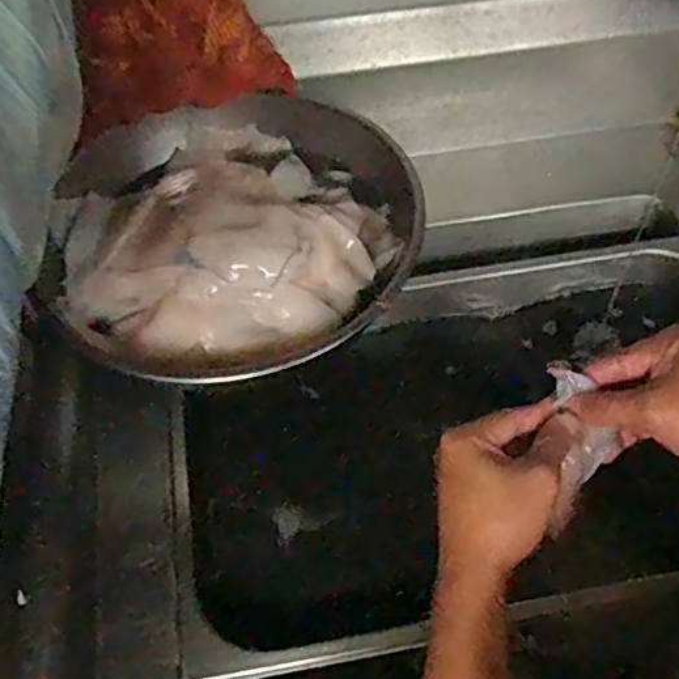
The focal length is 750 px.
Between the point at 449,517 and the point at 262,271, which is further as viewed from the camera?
the point at 262,271

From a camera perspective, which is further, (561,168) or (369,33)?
(561,168)

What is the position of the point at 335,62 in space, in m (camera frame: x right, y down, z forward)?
(-0.003, -0.260, 0.712)

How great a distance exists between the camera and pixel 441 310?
71.7 cm

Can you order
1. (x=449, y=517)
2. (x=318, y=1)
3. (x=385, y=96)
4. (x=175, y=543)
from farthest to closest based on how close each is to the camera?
(x=385, y=96) → (x=318, y=1) → (x=175, y=543) → (x=449, y=517)

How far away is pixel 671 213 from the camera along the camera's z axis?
756 mm

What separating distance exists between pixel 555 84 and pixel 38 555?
645 millimetres

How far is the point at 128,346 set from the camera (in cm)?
59.1

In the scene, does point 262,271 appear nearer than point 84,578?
No

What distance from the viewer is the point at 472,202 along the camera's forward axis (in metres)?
0.791

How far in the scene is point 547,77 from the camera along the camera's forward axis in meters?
0.765

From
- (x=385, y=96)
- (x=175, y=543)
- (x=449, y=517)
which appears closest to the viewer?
(x=449, y=517)

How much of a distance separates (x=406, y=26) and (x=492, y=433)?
1.416 ft

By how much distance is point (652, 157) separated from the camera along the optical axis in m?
0.780

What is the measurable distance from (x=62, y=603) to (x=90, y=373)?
0.176m

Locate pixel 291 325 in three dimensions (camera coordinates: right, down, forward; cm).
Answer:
(-3.8, -1.1, 58.8)

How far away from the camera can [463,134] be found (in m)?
0.786

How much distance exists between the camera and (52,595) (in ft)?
1.661

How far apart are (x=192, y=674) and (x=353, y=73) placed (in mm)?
543

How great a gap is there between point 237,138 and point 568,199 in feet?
1.156

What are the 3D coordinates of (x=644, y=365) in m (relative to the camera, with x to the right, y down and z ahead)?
(0.194, 0.017, 0.466)

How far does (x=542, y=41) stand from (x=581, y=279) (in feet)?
0.770

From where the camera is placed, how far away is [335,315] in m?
0.596
